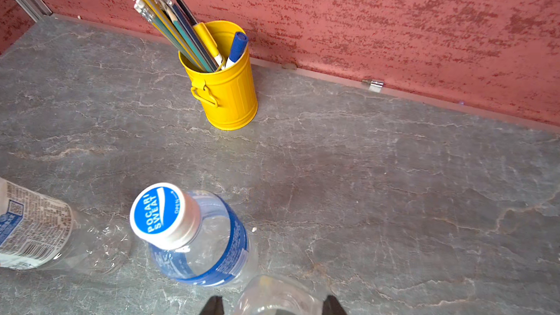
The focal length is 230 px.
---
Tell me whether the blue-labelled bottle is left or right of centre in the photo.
Left
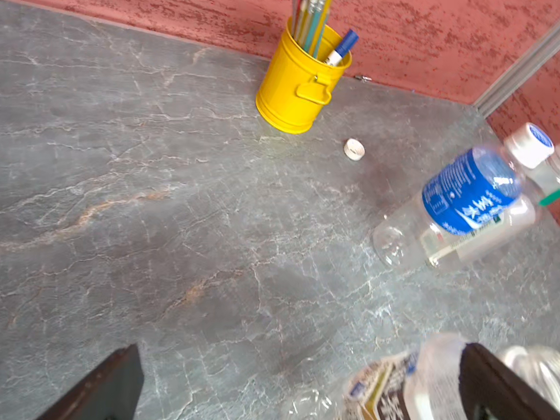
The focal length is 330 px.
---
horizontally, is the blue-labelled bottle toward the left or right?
Right
